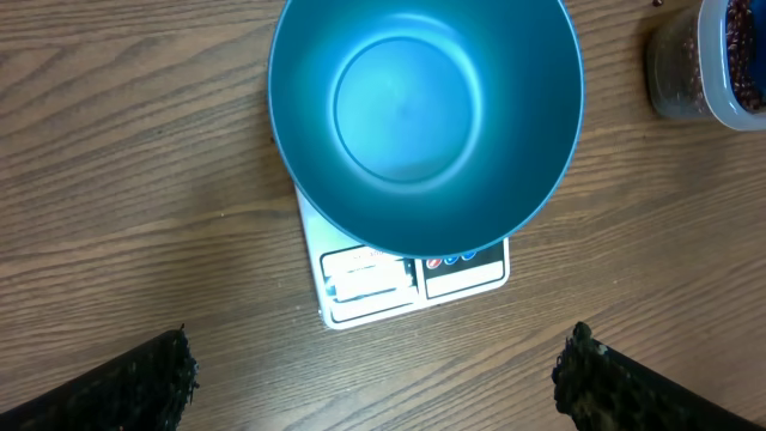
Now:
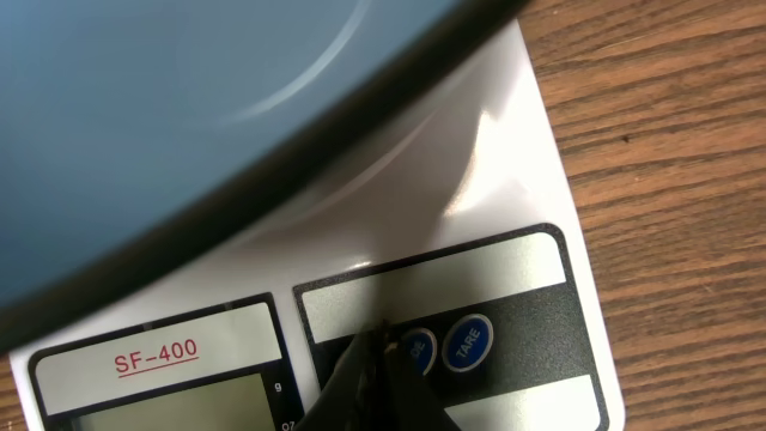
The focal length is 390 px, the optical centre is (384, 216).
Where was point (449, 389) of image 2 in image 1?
[461, 265]
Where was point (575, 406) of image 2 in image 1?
[496, 270]
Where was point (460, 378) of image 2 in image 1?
[465, 262]
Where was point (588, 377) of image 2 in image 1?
[501, 262]
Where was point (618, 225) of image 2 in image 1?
hidden
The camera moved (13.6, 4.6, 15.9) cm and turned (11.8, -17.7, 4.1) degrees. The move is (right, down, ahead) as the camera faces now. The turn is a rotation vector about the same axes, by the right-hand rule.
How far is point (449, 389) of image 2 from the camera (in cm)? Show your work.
Match in image 1: (461, 265)
Lens distortion: small
Corrected for the turn = (461, 265) rotated by (-11.8, 17.7, -4.1) degrees = (615, 351)
Disparity in x = 615 − 449 = 166 px
Pixels from centre = 615 − 384 = 231 px
Depth = (focal length × move right − pixels from centre × move ahead) / disparity = (390 × 13.6 − 231 × 15.9) / 166 = (5304 − 3672.9) / 166 = 1631.1 / 166 = 9.8 cm
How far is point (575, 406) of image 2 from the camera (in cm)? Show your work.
Match in image 1: (496, 270)
Lens distortion: small
Corrected for the turn = (496, 270) rotated by (-11.8, 17.7, -4.1) degrees = (664, 357)
Disparity in x = 664 − 575 = 89 px
Pixels from centre = 664 − 384 = 280 px
Depth = (focal length × move right − pixels from centre × move ahead) / disparity = (390 × 13.6 − 280 × 15.9) / 89 = (5304 − 4452) / 89 = 852 / 89 = 9.6 cm
